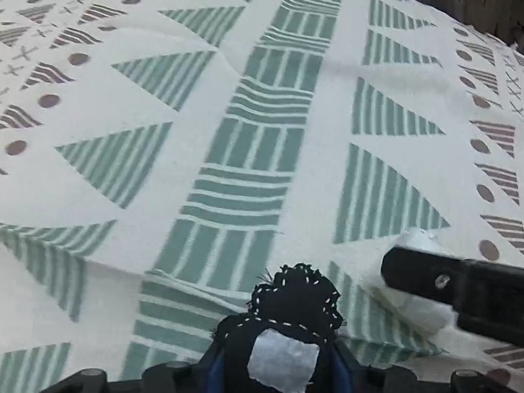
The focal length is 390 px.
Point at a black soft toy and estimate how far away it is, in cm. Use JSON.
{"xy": [291, 316], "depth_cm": 14.3}
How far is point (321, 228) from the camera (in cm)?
20.3
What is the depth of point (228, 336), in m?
0.14
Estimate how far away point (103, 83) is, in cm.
24.4
